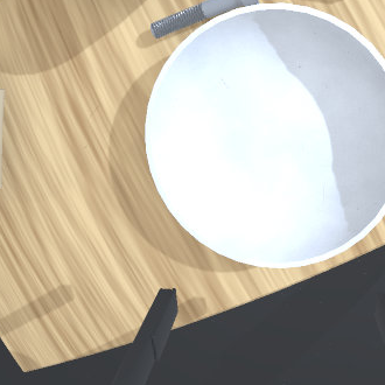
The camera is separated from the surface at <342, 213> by 19.8 centimeters.
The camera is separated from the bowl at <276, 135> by 21.2 centimeters.
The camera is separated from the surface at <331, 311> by 108.4 centimeters.
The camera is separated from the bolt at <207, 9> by 20.0 centimeters.
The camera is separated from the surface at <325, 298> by 108.0 centimeters.
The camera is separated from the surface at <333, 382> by 114.2 centimeters.
